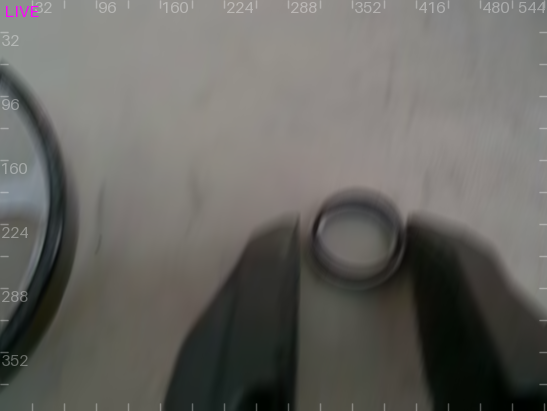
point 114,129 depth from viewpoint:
120 mm
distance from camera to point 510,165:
109 mm
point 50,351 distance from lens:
97 mm
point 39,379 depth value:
94 mm
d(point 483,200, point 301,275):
43 mm
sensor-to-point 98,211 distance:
110 mm
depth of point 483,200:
105 mm
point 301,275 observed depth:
102 mm
